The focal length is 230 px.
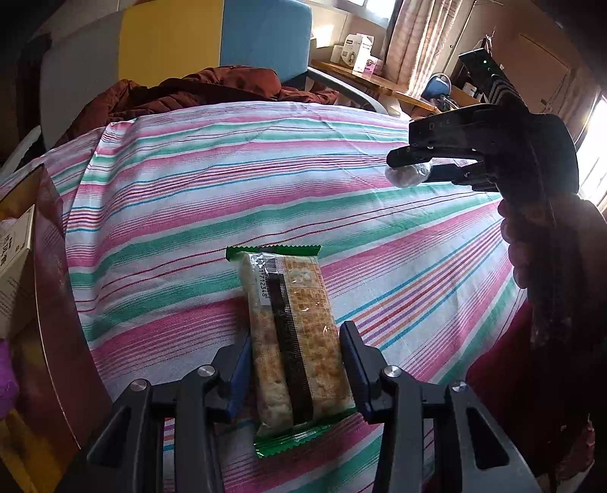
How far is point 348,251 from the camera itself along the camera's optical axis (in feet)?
0.589

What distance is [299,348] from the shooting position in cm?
10.4

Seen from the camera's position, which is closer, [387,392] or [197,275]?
[387,392]

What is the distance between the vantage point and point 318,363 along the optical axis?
0.334 feet

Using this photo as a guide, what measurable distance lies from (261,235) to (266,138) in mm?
163

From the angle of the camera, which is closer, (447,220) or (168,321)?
(168,321)

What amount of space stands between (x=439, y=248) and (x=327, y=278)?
139 millimetres

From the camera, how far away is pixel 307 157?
250mm

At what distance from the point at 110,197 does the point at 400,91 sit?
1212 mm

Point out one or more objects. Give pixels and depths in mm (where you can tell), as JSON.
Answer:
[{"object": "brown jacket", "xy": [205, 91], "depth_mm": 351}, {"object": "striped tablecloth", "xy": [190, 212], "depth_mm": 167}, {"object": "plastic ball", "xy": [408, 175], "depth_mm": 197}, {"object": "cracker packet", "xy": [294, 334], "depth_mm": 108}, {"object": "chair", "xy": [228, 38]}, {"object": "dark red box", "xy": [46, 303]}]

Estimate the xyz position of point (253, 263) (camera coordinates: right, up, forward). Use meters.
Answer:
(-0.024, 0.001, 0.123)

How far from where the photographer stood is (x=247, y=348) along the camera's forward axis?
98mm

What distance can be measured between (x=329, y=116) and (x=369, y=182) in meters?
0.193

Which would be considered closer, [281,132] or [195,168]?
[195,168]

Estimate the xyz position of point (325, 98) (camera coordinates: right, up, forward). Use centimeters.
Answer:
(7.3, 44.1, 50.2)

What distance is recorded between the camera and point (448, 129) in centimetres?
11.6

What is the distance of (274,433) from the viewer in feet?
0.276

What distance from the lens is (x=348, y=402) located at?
95mm
